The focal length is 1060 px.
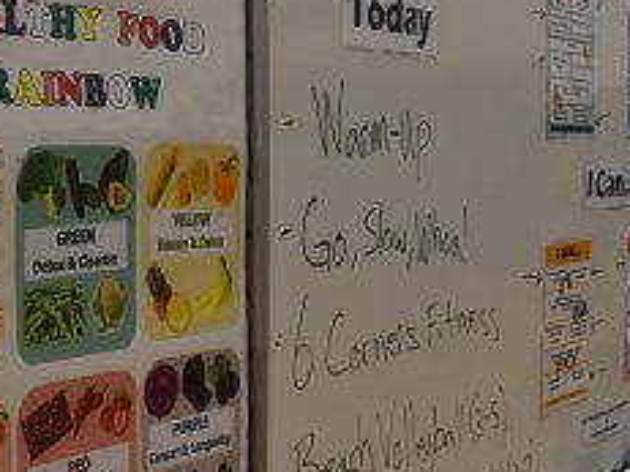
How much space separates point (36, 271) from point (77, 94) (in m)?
0.21

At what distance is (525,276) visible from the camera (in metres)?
2.10

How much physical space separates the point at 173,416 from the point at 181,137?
0.35m

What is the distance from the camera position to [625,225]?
2494 millimetres

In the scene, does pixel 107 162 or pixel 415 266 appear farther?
pixel 415 266

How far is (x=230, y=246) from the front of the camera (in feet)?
4.62

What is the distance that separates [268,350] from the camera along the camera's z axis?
146 cm

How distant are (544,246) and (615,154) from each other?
1.28 feet

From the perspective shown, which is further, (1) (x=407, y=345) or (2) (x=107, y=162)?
(1) (x=407, y=345)

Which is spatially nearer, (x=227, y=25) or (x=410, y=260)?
(x=227, y=25)

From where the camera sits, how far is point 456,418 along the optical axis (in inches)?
75.0

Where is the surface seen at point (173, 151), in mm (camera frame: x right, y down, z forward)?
(-175, -105, 1302)

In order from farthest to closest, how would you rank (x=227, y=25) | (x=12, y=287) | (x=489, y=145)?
(x=489, y=145)
(x=227, y=25)
(x=12, y=287)

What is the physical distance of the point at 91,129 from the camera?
1198 millimetres

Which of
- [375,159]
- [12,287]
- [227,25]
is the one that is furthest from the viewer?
[375,159]

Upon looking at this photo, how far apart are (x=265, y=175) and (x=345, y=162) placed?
19cm

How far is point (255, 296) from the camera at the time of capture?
4.77ft

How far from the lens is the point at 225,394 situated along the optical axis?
1415mm

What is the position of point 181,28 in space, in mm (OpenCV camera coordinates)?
(-166, -258, 1307)

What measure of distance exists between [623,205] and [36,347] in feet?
5.39

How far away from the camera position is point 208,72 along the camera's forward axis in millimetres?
1348

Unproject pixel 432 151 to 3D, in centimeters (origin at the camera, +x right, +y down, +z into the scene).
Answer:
(19, -14, 179)

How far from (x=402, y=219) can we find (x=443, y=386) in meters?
0.32
